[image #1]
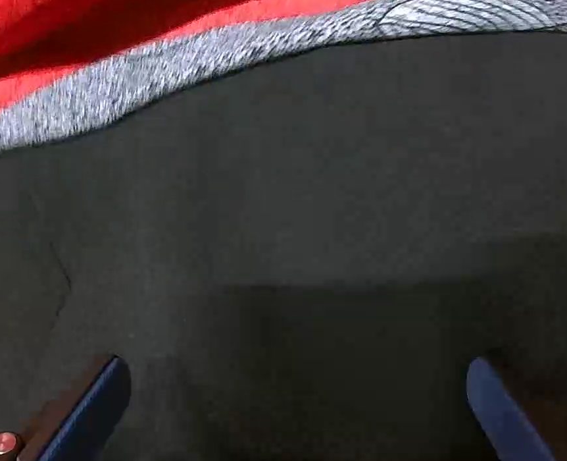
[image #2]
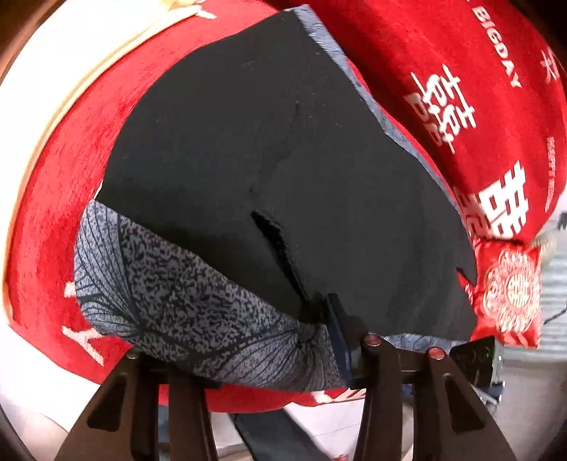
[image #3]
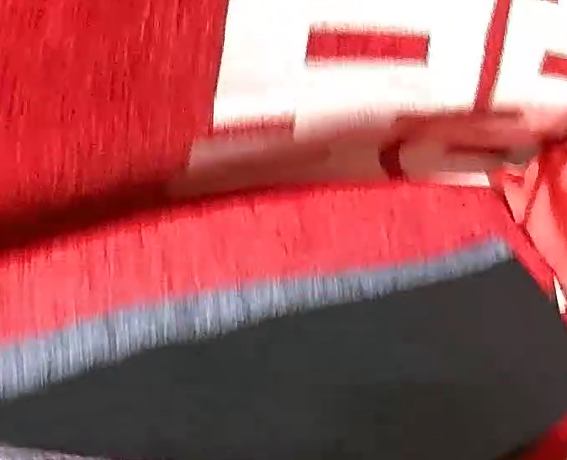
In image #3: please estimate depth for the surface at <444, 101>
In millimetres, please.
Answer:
About 329 millimetres.
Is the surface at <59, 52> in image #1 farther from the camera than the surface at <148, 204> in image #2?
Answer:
Yes.
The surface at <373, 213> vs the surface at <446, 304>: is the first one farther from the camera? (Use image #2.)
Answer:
No.
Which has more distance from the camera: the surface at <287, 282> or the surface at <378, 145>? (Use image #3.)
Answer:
The surface at <378, 145>.
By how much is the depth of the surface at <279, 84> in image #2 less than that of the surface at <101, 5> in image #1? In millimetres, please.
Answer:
67 millimetres.
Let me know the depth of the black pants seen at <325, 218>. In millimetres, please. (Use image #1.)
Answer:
About 144 millimetres.
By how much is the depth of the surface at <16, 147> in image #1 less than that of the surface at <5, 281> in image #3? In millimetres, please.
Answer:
49 millimetres.
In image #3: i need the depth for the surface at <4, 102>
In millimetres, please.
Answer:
About 230 millimetres.
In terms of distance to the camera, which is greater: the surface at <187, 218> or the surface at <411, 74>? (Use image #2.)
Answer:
The surface at <411, 74>.
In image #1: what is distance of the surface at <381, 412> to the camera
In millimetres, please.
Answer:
About 117 millimetres.
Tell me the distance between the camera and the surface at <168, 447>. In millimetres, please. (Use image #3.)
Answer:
About 212 millimetres.
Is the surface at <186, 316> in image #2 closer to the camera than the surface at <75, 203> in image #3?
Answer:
Yes.
